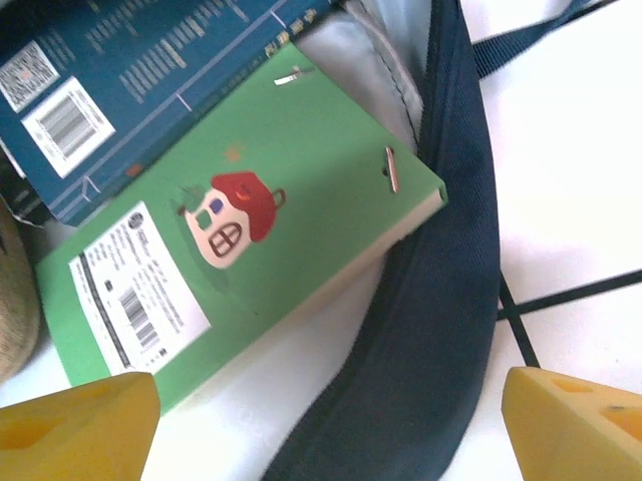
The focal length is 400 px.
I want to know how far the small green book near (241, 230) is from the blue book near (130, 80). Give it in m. ~0.082 m
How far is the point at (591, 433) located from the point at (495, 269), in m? It comes to 0.081 m.
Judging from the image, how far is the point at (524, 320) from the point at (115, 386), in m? My estimate is 0.124 m.
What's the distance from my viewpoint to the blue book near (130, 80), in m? That's 0.160 m.
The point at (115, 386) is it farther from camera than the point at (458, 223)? Nope
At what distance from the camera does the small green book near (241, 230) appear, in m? 0.140 m from the camera.
